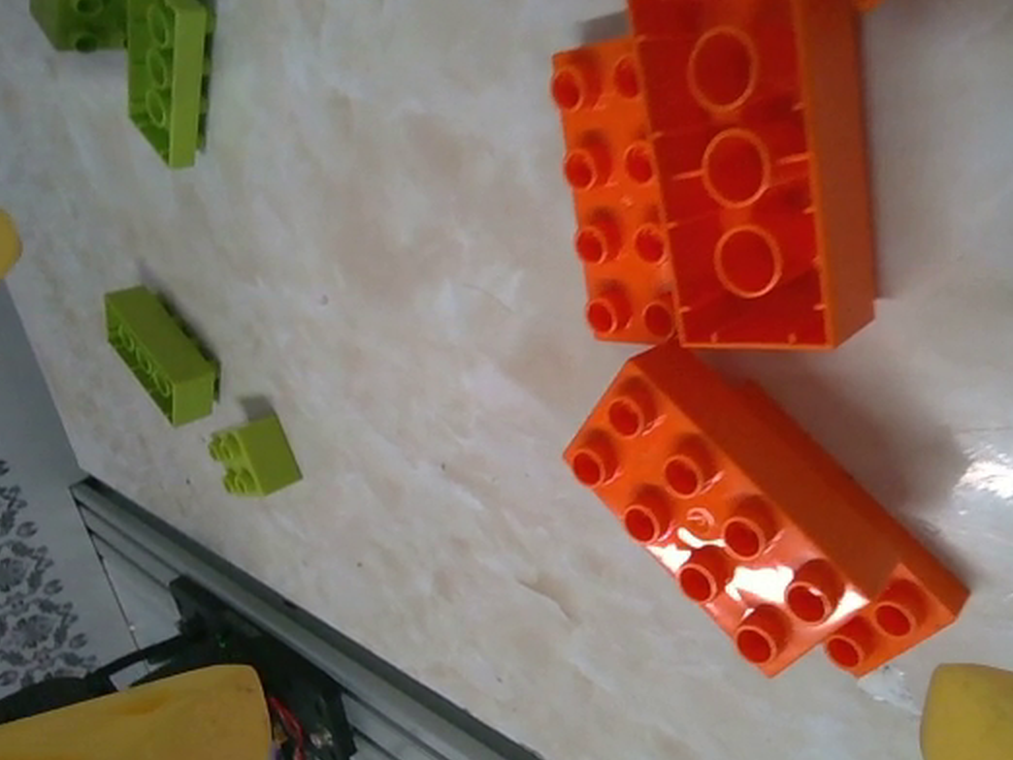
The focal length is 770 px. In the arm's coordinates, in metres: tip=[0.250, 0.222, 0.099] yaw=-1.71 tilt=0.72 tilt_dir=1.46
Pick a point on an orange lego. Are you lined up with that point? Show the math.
Orange lego: at (765, 532)
Spot straight below the gripper: (884, 438)
Error right in the picture: about -0.008 m
Error up in the picture: about -0.008 m
Picture right, in the arm's axes = (cos(yaw), sin(yaw)) = (cos(-1.71), sin(-1.71)) = (-0.139, -0.990)
Picture up, in the arm's axes = (-sin(yaw), cos(yaw)) = (0.990, -0.139)
Move = error right * picture right + error up * picture up = -0.008 * (-0.139, -0.990) + (-0.008) * (0.990, -0.139) = (-0.007, 0.009) m
Goal = tip + move = (0.250, 0.222) + (-0.007, 0.009) = (0.243, 0.231) m
Distance to move = sqrt((-0.007)^2 + 0.009^2) = 0.011 m
Lined up (within 0.02 m)? 0.011 < 0.02, so yes
